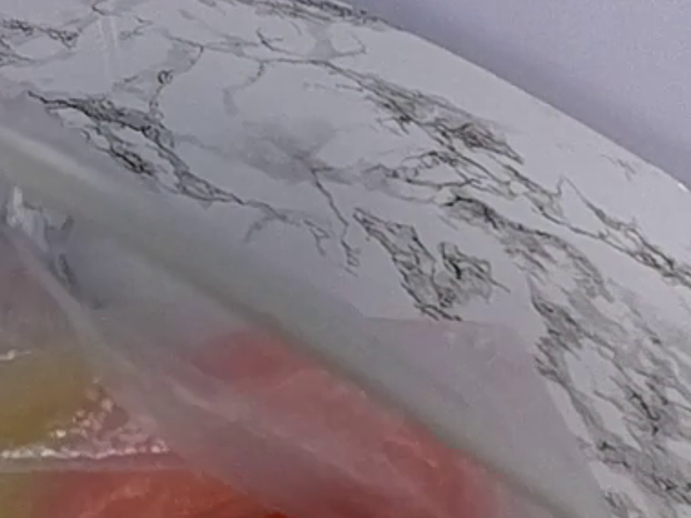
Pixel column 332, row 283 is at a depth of 0.255 m.
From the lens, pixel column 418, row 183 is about 0.301 m away.
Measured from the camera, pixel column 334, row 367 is 0.225 m away.
